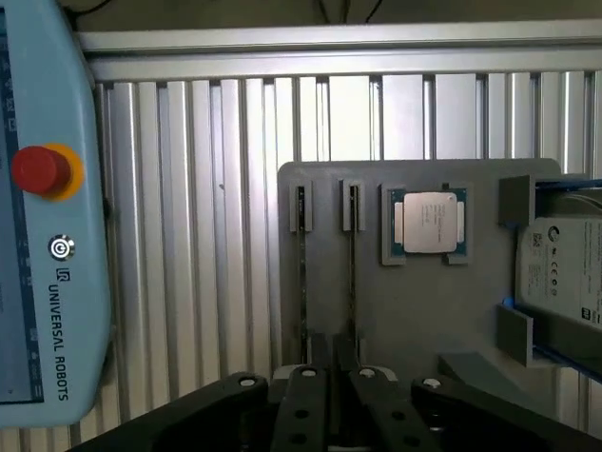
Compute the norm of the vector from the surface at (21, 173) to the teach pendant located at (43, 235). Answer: 43 mm
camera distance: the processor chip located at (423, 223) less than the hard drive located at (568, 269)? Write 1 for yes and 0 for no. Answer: 0
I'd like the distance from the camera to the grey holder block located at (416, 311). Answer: 275 mm
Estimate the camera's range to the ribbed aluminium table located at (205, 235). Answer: 282 mm
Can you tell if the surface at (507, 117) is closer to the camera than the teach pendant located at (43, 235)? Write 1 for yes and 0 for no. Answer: 0
